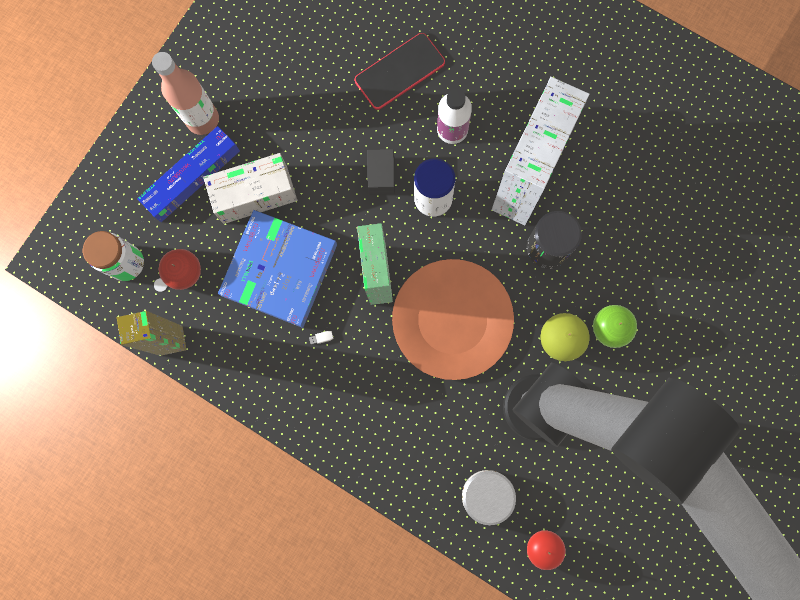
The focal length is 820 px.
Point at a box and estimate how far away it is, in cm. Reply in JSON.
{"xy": [381, 172], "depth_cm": 138.1}
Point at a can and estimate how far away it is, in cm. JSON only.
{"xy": [554, 239], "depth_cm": 129.2}
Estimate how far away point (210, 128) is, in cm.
143.5
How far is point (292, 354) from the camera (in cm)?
138.4
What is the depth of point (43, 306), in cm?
222.3
